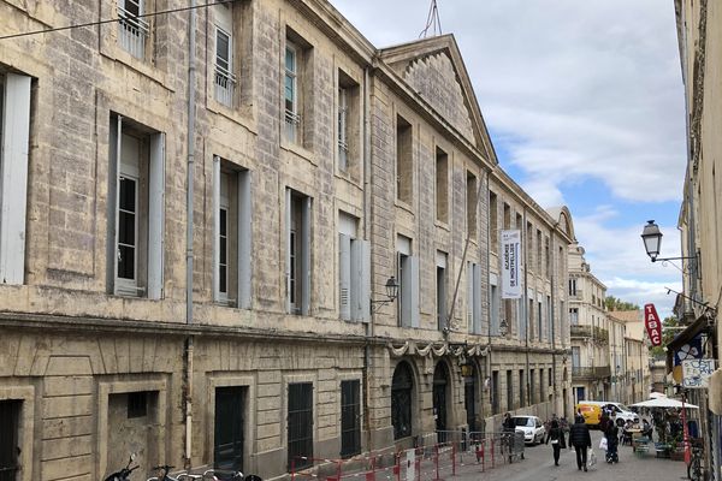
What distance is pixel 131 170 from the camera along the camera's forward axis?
14.2 meters

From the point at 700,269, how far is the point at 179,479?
45.0 ft

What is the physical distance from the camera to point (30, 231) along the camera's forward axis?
11461mm

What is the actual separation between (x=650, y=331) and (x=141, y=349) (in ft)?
68.0

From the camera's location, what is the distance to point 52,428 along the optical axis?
11.6 metres

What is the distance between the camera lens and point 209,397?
15359 mm

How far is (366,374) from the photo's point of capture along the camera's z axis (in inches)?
886

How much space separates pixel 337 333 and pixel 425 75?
433 inches

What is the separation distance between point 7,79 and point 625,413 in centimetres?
4236

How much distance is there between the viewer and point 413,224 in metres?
26.6

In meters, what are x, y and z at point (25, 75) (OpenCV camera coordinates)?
(-4.47, -2.21, 11.59)

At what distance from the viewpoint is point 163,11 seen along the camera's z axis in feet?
46.6

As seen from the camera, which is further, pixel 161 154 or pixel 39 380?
pixel 161 154

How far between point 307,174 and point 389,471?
777 cm

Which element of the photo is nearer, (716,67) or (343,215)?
(716,67)

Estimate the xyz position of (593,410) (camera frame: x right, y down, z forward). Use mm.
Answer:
(12563, 9187, 46844)

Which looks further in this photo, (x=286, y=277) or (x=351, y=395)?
(x=351, y=395)

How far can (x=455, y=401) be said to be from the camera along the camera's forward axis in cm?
3005

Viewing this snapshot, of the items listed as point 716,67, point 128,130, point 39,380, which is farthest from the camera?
point 128,130

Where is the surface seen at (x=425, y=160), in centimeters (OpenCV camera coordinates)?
(208, -258, 2802)

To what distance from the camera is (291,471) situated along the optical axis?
18.2 m

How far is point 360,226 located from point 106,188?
34.5 feet

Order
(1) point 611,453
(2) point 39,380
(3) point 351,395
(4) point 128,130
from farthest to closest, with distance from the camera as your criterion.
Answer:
(1) point 611,453, (3) point 351,395, (4) point 128,130, (2) point 39,380
